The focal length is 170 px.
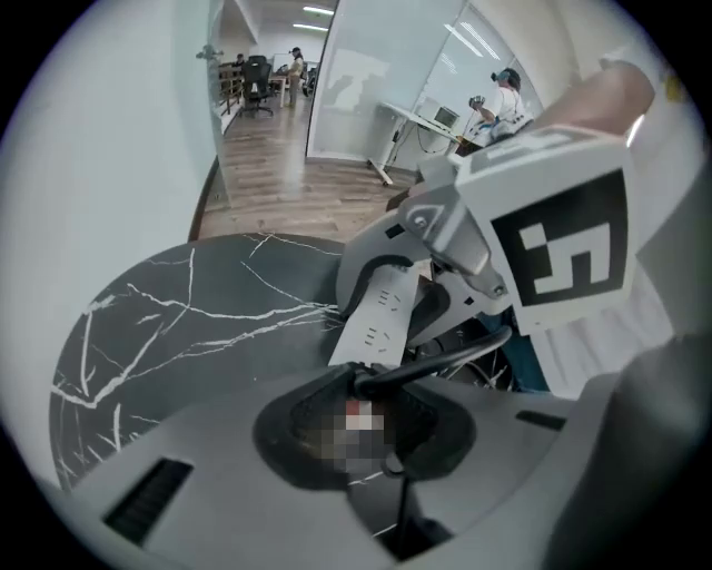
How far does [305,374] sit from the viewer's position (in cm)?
9.2

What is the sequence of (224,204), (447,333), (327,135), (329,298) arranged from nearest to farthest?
(329,298) < (447,333) < (224,204) < (327,135)

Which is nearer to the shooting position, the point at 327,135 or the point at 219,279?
the point at 219,279

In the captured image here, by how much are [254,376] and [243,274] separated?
4.26 inches

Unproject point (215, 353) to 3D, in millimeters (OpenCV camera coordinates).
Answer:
(-133, 63, 123)

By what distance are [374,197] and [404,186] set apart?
2.227 feet

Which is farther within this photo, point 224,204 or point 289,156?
point 289,156

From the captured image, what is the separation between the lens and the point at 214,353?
0.123 metres

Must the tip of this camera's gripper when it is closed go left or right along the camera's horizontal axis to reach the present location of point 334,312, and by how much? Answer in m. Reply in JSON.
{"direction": "left", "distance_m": 0.033}

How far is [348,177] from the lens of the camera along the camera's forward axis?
5.481 feet

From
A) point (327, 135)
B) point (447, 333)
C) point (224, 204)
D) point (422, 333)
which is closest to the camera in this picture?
point (422, 333)

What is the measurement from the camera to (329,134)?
151.2 centimetres

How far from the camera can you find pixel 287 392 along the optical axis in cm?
6.4

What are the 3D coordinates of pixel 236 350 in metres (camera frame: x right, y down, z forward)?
(-0.113, 0.060, 0.132)

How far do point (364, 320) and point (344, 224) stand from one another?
127.7 cm

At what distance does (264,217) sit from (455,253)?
1385 mm

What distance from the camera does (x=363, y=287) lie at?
149mm

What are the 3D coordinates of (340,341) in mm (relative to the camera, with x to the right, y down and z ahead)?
(-15, 49, 146)

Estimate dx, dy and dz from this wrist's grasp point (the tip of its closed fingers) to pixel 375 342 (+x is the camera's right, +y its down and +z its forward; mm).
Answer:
(8, -3, 35)

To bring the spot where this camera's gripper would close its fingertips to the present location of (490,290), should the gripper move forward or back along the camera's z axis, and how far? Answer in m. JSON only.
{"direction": "back", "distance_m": 0.022}

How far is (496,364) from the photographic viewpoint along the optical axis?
221 mm

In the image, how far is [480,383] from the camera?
0.193 meters

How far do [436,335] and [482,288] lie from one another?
7.3 cm

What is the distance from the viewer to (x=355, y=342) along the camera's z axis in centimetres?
14.1

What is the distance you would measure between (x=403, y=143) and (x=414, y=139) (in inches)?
6.41

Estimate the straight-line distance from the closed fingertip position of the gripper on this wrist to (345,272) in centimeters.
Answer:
7.1
